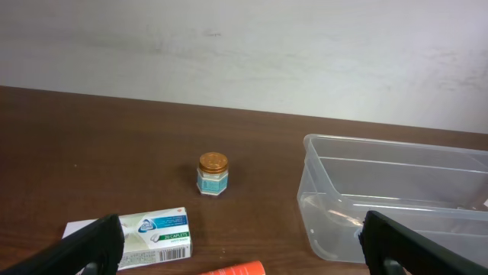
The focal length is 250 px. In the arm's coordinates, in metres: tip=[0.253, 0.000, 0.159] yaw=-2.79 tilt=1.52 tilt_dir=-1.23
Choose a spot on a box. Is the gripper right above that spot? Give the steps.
Box: at (156, 229)
Going straight down, the gripper lands: below the picture
Offset right in the picture ≈ -0.074 m
Offset up in the picture ≈ 0.115 m
Picture right, in the arm's axes = (cos(yaw), sin(yaw)) = (cos(-2.79), sin(-2.79)) = (-0.939, -0.344)
Picture up, in the arm's axes = (-sin(yaw), cos(yaw)) = (0.344, -0.939)
Move = offset right × picture right + offset up × picture up = -0.074 × (-0.939, -0.344) + 0.115 × (0.344, -0.939) = (0.109, -0.083) m
Goal = tip + move = (0.253, 0.000) + (0.109, -0.083) = (0.362, -0.083) m
Length of the move = √(0.109² + (-0.083)²) = 0.137 m
Lined up (within 0.02 m)? 0.137 ≥ 0.02, so no
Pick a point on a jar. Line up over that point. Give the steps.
Jar: at (212, 171)
Going straight down, the gripper lands: below the picture
Offset right in the picture ≈ -0.026 m
Offset up in the picture ≈ 0.201 m
Picture right, in the arm's axes = (cos(yaw), sin(yaw)) = (cos(-2.79), sin(-2.79)) = (-0.939, -0.344)
Picture up, in the arm's axes = (-sin(yaw), cos(yaw)) = (0.344, -0.939)
Move = offset right × picture right + offset up × picture up = -0.026 × (-0.939, -0.344) + 0.201 × (0.344, -0.939) = (0.094, -0.180) m
Goal = tip + move = (0.253, 0.000) + (0.094, -0.180) = (0.347, -0.180) m
Length of the move = √(0.094² + (-0.180)²) = 0.203 m
Lined up to begin with (within 0.02 m)? 0.203 ≥ 0.02, so no
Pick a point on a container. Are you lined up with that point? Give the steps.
Container: at (419, 182)
Going straight down, the gripper lands: below the picture
Offset right in the picture ≈ 0.285 m
Offset up in the picture ≈ 0.227 m
Picture right, in the arm's axes = (cos(yaw), sin(yaw)) = (cos(-2.79), sin(-2.79)) = (-0.939, -0.344)
Picture up, in the arm's axes = (-sin(yaw), cos(yaw)) = (0.344, -0.939)
Move = offset right × picture right + offset up × picture up = 0.285 × (-0.939, -0.344) + 0.227 × (0.344, -0.939) = (-0.190, -0.311) m
Goal = tip + move = (0.253, 0.000) + (-0.190, -0.311) = (0.063, -0.311) m
Length of the move = √((-0.190)² + (-0.311)²) = 0.364 m
Lined up (within 0.02 m)? 0.364 ≥ 0.02, so no
